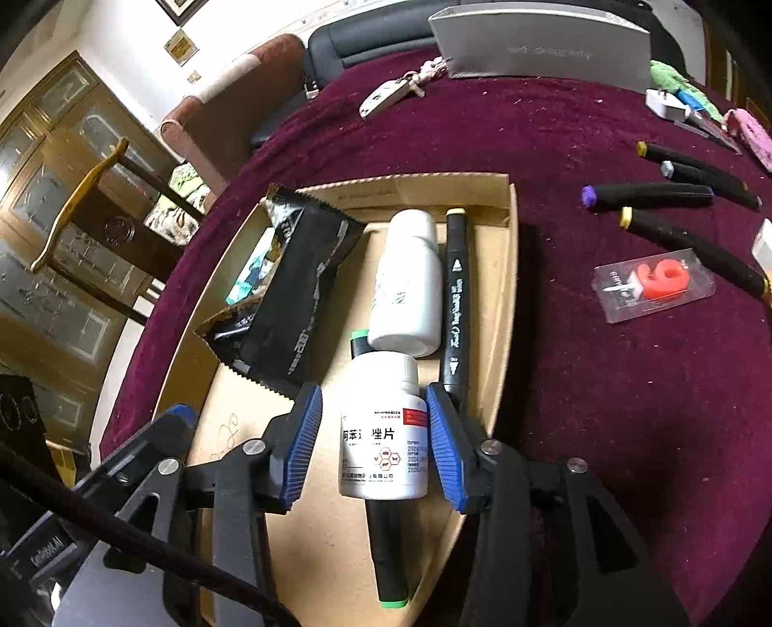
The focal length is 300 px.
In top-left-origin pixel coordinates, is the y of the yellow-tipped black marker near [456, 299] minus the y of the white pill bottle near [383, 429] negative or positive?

Negative.

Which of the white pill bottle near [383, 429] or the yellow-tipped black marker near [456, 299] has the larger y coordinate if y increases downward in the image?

The white pill bottle.

